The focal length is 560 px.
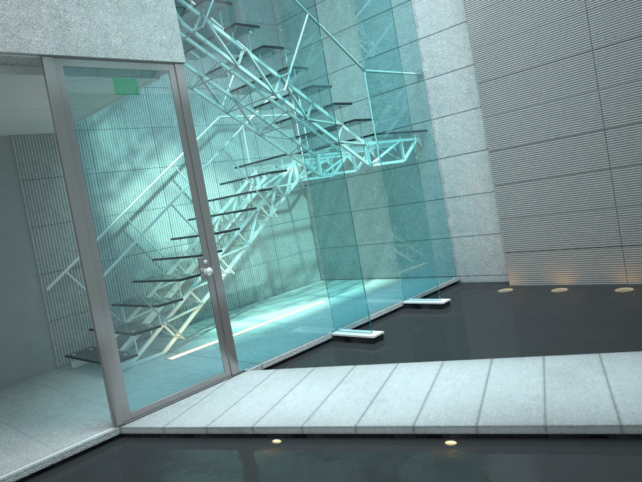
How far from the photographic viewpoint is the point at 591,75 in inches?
172

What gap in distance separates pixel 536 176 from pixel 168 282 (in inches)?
127

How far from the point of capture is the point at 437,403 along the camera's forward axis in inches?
103

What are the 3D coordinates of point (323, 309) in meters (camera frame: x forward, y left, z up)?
(4.28, -0.02, -0.67)

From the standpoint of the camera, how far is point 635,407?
88.0 inches

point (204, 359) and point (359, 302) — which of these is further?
point (359, 302)

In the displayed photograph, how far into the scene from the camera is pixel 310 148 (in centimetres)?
420

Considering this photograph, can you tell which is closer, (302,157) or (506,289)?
(302,157)

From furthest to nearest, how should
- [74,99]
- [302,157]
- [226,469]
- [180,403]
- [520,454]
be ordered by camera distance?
[302,157] > [180,403] > [74,99] > [226,469] > [520,454]

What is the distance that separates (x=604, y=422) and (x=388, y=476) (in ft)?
2.85

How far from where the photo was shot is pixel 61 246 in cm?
484

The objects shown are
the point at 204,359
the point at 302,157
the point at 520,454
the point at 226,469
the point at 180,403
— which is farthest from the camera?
the point at 302,157

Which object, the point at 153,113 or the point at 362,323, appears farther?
the point at 362,323

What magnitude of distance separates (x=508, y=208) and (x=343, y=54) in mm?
1998

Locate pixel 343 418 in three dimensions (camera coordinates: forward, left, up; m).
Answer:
(2.63, -0.11, -0.93)

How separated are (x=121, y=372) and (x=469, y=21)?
13.3 feet

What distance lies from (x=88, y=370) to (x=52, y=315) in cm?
64

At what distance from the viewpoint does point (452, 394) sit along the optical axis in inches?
106

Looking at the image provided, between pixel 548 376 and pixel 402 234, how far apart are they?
232 centimetres

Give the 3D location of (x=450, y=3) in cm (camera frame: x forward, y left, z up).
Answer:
(528, -123, 207)

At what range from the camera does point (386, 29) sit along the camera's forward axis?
15.4 feet

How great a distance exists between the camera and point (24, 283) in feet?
15.1

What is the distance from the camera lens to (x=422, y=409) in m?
2.58
